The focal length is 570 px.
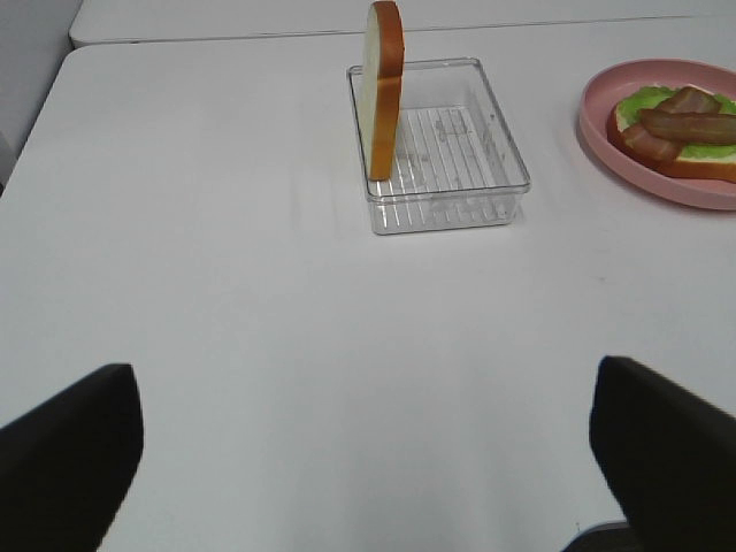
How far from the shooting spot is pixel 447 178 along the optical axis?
1.750 ft

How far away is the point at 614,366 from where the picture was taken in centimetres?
11.2

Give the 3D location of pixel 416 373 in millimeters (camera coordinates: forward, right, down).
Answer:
(401, 36, 86)

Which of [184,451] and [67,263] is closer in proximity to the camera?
[184,451]

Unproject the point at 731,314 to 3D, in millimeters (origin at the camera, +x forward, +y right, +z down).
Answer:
(435, 278, 48)

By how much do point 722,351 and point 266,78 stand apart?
0.507m

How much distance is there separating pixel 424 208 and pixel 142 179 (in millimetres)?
266

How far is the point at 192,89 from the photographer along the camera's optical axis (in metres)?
0.624

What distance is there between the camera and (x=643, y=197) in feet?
1.695

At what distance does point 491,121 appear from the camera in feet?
1.764

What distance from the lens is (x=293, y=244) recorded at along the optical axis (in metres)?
0.480

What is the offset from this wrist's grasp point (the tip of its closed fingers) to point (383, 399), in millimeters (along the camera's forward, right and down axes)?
(268, 12, 70)

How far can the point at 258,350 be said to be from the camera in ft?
1.356

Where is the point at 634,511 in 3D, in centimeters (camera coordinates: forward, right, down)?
(10.7, 5.0, 4.8)

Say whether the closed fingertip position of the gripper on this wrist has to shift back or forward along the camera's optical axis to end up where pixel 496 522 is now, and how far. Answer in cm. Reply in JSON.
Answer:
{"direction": "forward", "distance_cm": 21.7}

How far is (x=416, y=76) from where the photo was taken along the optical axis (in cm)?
58.2

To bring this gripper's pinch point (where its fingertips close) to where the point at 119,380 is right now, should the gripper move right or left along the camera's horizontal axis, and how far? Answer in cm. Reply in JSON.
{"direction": "left", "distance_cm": 4.7}

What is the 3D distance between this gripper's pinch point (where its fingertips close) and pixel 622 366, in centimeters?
5.2

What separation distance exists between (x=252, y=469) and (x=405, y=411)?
0.105m

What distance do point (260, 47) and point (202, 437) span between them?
1.562 feet

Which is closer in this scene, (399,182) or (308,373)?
(308,373)

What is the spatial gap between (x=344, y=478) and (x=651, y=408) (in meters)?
0.286

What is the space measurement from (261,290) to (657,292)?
31.0 centimetres

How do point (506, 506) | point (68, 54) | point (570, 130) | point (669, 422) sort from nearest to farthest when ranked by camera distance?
point (669, 422), point (506, 506), point (570, 130), point (68, 54)

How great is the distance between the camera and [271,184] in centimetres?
52.7

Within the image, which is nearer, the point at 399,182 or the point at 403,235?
the point at 403,235

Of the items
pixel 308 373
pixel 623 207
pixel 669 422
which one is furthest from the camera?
pixel 623 207
